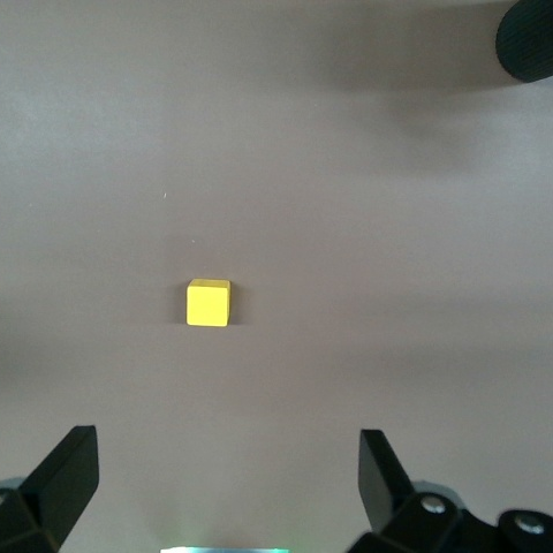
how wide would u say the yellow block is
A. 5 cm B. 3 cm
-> A
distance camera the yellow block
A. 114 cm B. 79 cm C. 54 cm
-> C
